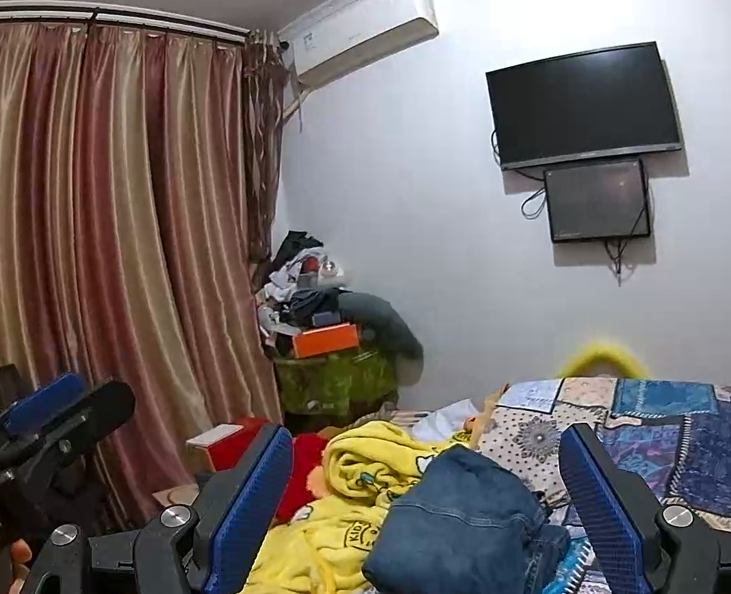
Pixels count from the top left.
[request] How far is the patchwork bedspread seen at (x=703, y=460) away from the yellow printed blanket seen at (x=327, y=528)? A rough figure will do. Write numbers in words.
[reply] Six hundred ninety-seven millimetres
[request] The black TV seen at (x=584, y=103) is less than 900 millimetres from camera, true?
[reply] No
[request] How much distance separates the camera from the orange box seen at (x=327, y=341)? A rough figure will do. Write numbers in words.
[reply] One thousand seven hundred fifty-eight millimetres
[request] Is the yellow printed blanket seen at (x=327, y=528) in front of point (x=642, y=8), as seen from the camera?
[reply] Yes
